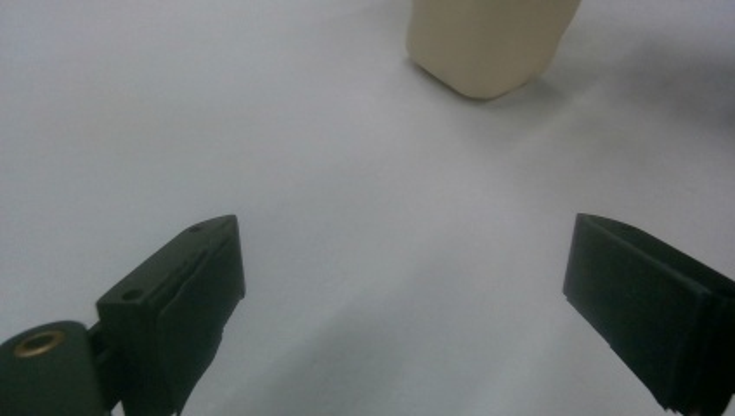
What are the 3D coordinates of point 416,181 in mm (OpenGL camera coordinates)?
(26, 13, -190)

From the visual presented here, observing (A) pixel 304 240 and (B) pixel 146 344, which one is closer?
(B) pixel 146 344

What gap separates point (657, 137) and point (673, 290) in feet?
0.73

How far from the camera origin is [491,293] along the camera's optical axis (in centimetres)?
15.2

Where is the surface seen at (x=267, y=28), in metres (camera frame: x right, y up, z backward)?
(-0.074, 0.135, -0.282)

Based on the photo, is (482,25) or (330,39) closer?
(482,25)

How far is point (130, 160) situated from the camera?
0.601 feet

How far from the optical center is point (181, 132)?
0.653ft

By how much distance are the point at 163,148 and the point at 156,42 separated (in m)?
0.11

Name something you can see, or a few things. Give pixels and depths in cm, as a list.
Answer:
- cup [489, 44]: 20.5 cm

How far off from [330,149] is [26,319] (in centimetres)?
14.0

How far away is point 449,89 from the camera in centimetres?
24.8

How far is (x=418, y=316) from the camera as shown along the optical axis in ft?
0.47

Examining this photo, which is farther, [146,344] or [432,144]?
[432,144]

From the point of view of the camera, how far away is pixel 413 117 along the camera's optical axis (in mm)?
225

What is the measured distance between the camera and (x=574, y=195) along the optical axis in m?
0.19

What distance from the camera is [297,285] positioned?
0.485 feet

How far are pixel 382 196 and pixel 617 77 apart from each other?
226 mm
